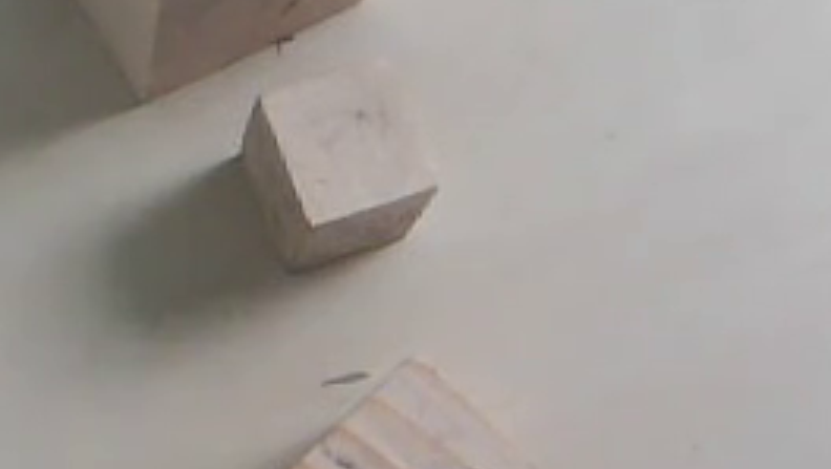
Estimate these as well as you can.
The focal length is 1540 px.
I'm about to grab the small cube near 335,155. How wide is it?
About 4.7 cm
